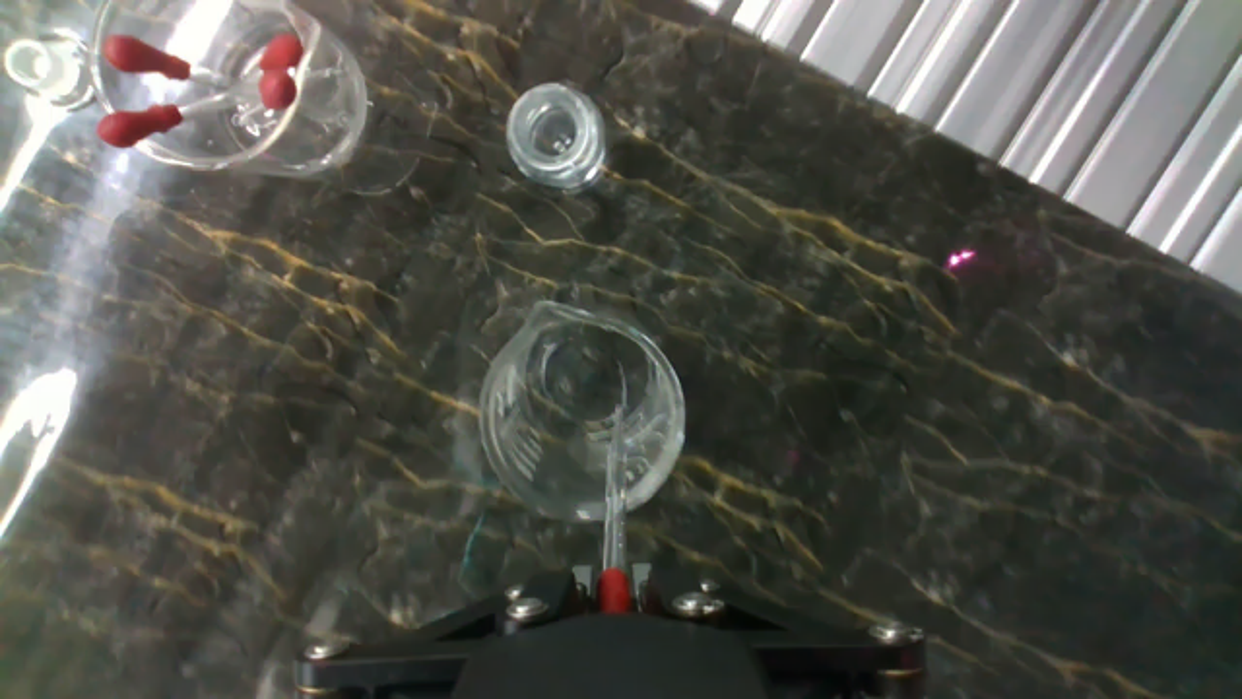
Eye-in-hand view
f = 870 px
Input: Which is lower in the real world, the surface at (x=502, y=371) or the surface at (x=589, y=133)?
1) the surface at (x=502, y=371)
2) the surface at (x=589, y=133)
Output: 1) the surface at (x=502, y=371)
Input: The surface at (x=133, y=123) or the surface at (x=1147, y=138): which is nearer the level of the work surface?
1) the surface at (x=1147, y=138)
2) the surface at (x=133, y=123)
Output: 1) the surface at (x=1147, y=138)
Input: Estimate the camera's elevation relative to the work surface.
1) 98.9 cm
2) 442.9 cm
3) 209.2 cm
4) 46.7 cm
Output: 4) 46.7 cm
